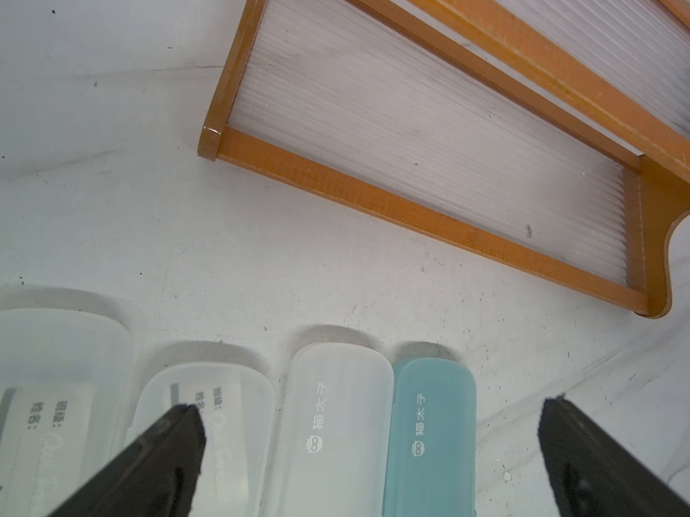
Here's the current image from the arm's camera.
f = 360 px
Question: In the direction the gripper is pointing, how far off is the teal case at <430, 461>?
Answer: 0.094 meters

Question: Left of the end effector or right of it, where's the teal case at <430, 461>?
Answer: Right

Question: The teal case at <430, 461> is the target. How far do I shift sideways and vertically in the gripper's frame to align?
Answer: Right 0.052 meters and down 0.181 meters

